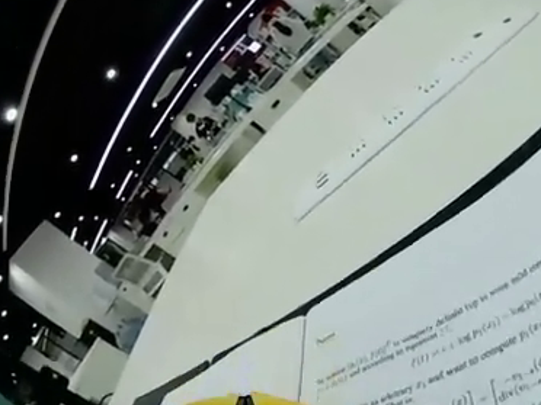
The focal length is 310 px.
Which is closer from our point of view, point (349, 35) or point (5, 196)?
point (5, 196)

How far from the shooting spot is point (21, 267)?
10.748ft

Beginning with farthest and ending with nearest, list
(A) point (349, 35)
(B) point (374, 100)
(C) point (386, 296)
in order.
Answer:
(A) point (349, 35)
(B) point (374, 100)
(C) point (386, 296)

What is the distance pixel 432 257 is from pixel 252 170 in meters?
0.57

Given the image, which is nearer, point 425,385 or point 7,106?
point 425,385

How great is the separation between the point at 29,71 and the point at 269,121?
7.103 feet

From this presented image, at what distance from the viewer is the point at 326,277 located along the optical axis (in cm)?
17.9

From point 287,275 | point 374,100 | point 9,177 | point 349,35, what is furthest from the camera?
point 349,35

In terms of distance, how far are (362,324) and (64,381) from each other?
54.9 cm

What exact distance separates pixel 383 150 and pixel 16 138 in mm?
3428

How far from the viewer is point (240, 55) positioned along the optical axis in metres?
4.57

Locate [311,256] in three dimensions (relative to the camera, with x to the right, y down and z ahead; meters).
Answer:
(0.029, 0.037, 0.212)

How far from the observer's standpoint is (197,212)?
2498 millimetres

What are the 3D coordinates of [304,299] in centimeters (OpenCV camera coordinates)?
(2.2, 5.9, 18.2)

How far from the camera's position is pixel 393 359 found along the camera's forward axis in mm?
93

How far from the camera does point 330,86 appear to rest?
1.924 feet

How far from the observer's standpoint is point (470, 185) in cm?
12.8

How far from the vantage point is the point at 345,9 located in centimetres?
419.1

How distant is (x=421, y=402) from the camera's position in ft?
0.23

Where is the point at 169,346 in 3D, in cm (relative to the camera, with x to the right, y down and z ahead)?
(-12.5, 17.7, 33.7)

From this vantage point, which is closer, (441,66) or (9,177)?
(441,66)

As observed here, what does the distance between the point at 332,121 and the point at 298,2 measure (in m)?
7.13

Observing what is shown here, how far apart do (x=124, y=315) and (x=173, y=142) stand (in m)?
3.19
